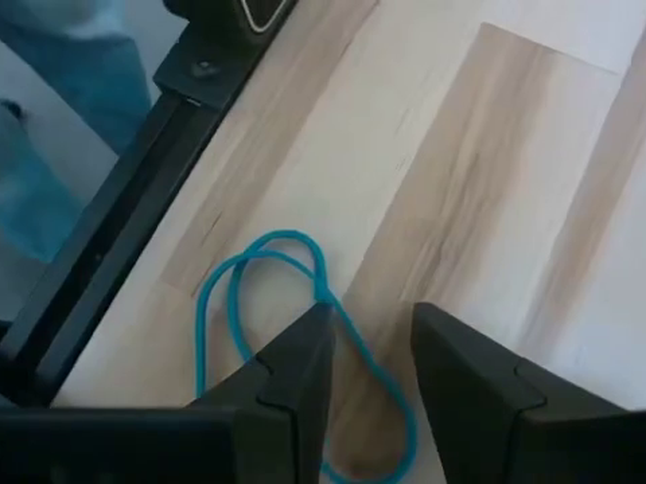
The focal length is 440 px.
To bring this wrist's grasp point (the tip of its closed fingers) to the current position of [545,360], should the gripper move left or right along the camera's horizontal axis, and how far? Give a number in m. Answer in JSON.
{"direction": "right", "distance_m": 0.036}

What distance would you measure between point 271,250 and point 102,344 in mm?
44

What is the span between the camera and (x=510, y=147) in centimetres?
10.4

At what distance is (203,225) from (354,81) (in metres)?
0.052

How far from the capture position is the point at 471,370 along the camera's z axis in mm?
71

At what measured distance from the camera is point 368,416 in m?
0.094

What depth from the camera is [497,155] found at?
104 mm

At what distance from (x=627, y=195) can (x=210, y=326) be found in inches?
4.00

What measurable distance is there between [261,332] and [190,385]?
2.0cm

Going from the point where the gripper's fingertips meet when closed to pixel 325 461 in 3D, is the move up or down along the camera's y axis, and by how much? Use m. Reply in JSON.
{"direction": "down", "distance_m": 0.028}

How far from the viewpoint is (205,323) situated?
100mm

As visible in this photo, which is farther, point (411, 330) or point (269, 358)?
point (411, 330)

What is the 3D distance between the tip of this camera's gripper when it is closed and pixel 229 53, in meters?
0.077

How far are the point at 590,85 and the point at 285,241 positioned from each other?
8.4 centimetres

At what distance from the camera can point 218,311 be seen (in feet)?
0.330

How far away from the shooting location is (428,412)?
9.4 centimetres

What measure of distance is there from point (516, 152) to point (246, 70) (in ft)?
0.229

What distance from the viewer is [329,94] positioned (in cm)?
11.0

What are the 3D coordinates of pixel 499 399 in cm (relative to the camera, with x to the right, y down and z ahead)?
(2.6, 2.3, 6.2)

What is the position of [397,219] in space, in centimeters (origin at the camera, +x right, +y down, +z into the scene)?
(1.8, -0.5, 10.2)

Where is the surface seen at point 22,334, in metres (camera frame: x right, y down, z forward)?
(-0.069, 0.021, 0.101)

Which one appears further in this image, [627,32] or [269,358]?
[627,32]

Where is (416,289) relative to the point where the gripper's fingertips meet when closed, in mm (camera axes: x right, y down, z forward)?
(8, -8, -10)

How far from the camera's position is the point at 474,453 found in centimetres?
7.0
